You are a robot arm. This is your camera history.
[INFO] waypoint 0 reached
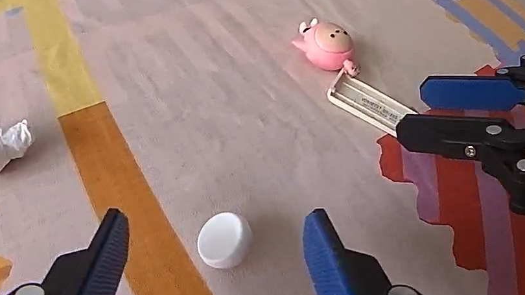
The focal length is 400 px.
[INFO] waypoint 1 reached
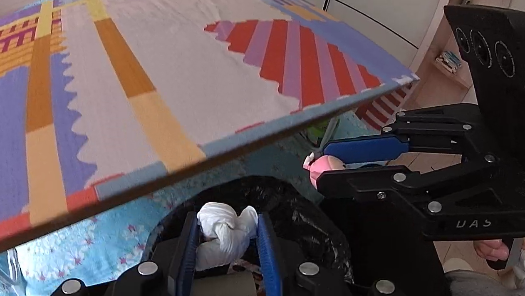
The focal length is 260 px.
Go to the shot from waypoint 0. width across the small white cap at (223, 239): 2 centimetres
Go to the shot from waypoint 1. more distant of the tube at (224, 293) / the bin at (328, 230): the tube
